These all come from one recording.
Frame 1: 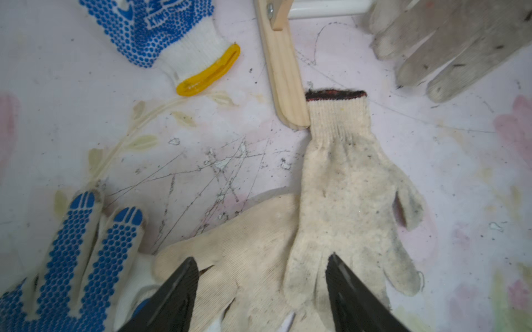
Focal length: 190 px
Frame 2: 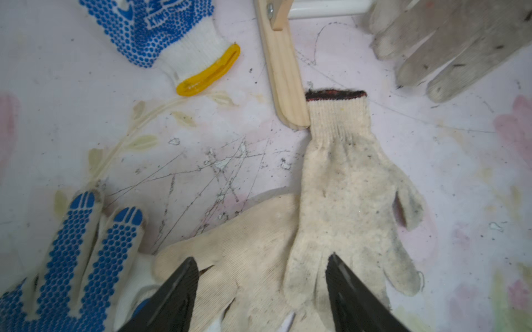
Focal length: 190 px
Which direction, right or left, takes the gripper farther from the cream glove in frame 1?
left

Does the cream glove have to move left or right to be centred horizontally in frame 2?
left

